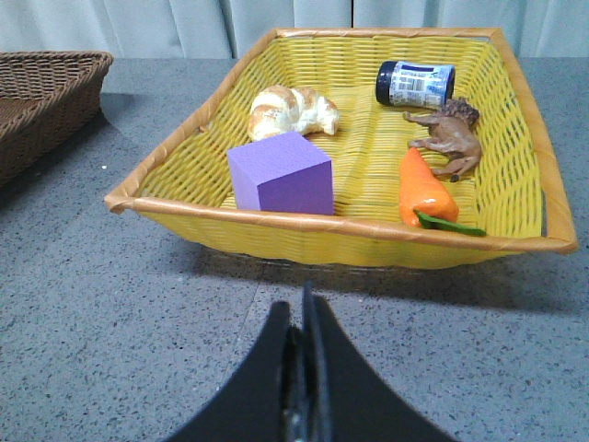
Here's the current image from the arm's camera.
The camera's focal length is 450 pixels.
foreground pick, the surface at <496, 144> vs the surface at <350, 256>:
The surface at <350, 256>.
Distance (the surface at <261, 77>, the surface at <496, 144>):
10.6 inches.
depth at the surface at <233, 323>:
12.1 inches.
